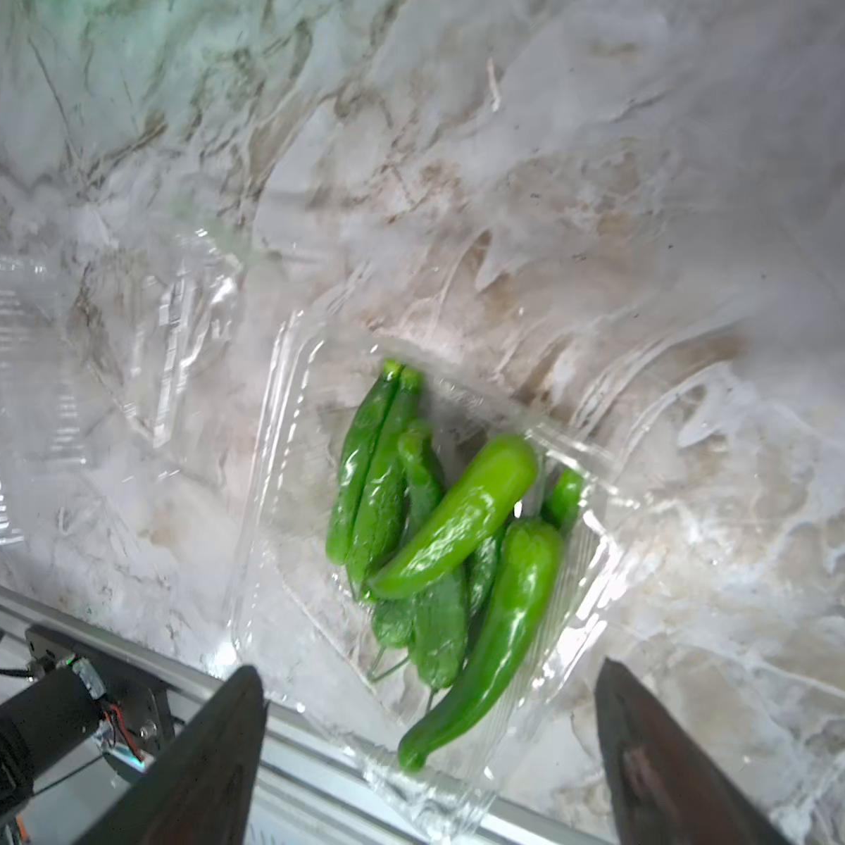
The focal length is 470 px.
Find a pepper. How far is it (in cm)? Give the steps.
Pixel: (531, 550)
Edges: (438, 748), (550, 526)
Apparent size = √((550 − 438)² + (748 − 526)²) = 249 px
Physical size ≈ 9.4 cm
Depth = focal length × physical size ÷ apparent size = 470 × 9.4 ÷ 249 = 17.7 cm
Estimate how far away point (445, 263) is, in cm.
19.5
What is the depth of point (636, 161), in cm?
15.8
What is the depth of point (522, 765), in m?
0.235
